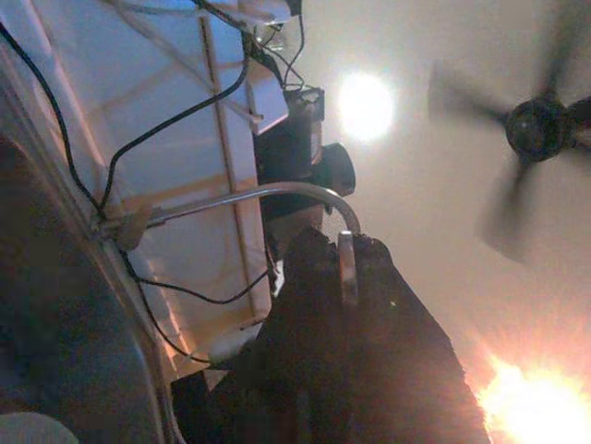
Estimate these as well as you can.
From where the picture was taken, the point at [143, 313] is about 23 in away.
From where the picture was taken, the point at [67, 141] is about 17 in away.
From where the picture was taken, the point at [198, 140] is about 20 in away.
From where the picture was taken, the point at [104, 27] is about 15 in away.
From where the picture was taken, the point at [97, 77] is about 16 in away.
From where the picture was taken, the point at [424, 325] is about 3 in away.
